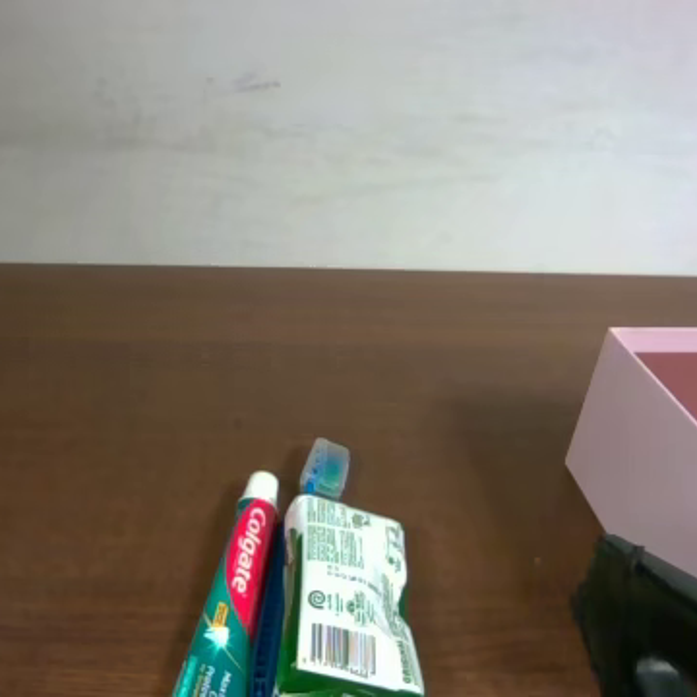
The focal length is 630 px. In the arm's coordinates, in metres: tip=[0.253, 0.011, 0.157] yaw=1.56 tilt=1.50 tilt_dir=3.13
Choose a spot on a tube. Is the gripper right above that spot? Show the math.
Tube: pixel (239, 593)
Where the gripper would land: below the image
Error right in the image ≈ -0.015 m
Error up in the image ≈ 0.116 m
Image right, in the arm's axes = (cos(yaw), sin(yaw)) = (cos(1.56), sin(1.56)) = (0.011, 1.000)
Image up, in the arm's axes = (-sin(yaw), cos(yaw)) = (-1.000, 0.011)
Move = error right × image right + error up × image up = -0.015 × (0.011, 1.000) + 0.116 × (-1.000, 0.011) = (-0.116, -0.014) m
New position = tip + move = (0.253, 0.011) + (-0.116, -0.014) = (0.137, -0.003) m
Length of the move = √((-0.116)² + (-0.014)²) = 0.117 m
Lined up (within 0.02 m)? 0.117 ≥ 0.02, so no
